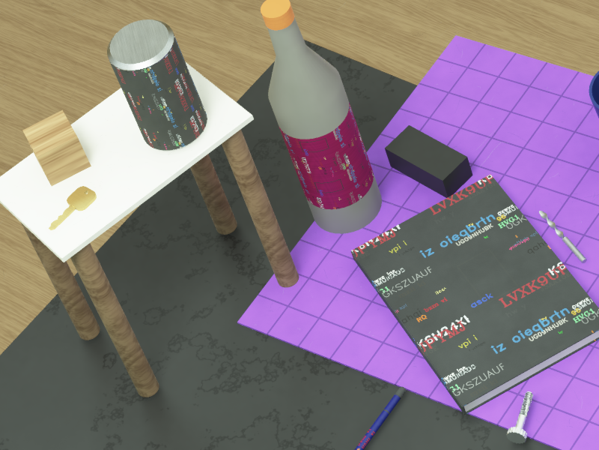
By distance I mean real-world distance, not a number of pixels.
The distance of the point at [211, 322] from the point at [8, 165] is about one hundred thirty-one centimetres.
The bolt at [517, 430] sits two hundred thirty-one centimetres from the camera.
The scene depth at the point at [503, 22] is three hundred seventy centimetres.
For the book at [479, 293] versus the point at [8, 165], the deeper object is the point at [8, 165].
